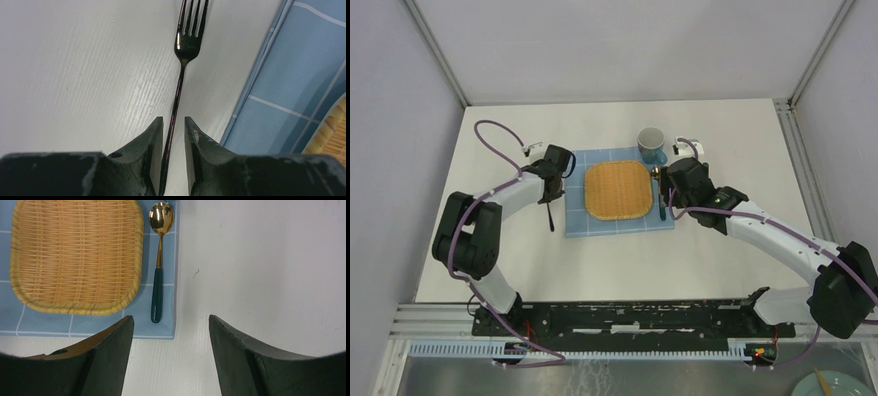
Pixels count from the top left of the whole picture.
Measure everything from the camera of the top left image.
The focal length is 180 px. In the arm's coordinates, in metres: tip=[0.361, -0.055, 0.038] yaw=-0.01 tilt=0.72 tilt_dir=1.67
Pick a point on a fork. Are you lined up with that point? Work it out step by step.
Fork: pixel (187, 45)
Spot straight below the gripper: (176, 113)
Offset right in the picture ≈ 0.011 m
Offset up in the picture ≈ 0.063 m
Picture right, in the arm's axes = (cos(yaw), sin(yaw)) = (cos(-0.01), sin(-0.01)) = (1.000, -0.010)
Picture up, in the arm's axes = (-sin(yaw), cos(yaw)) = (0.010, 1.000)
Move = offset right · picture right + offset up · picture up = 0.011 · (1.000, -0.010) + 0.063 · (0.010, 1.000) = (0.012, 0.063) m
Target = tip + move = (0.361, -0.055) + (0.012, 0.063) = (0.373, 0.008) m
Length of the move = √(0.012² + 0.063²) = 0.064 m
Lined up (within 0.02 m)? 0.064 ≥ 0.02, so no
